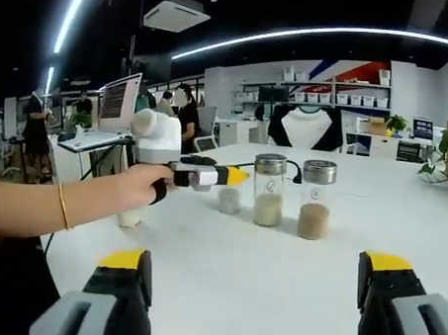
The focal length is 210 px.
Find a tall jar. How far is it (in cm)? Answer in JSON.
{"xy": [269, 165], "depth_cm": 33.2}
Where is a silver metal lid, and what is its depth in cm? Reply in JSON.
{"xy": [319, 171], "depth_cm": 29.1}
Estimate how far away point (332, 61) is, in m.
4.66
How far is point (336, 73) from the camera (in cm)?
463.8
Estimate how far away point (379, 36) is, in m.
3.25
